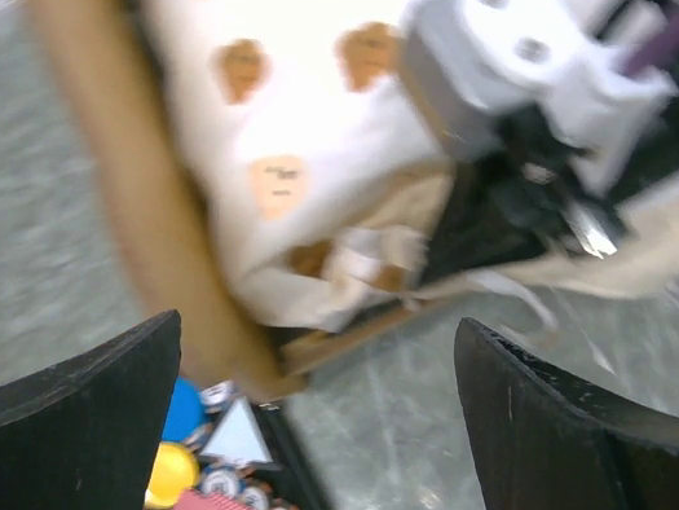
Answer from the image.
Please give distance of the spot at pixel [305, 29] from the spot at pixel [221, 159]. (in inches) 3.5 in.
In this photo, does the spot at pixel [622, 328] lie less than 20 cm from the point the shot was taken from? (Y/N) N.
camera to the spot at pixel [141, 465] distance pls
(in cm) 11.8 cm.
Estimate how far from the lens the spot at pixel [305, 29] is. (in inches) 11.6 in.
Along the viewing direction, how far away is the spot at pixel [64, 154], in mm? 485 mm.
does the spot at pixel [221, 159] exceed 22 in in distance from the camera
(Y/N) N.
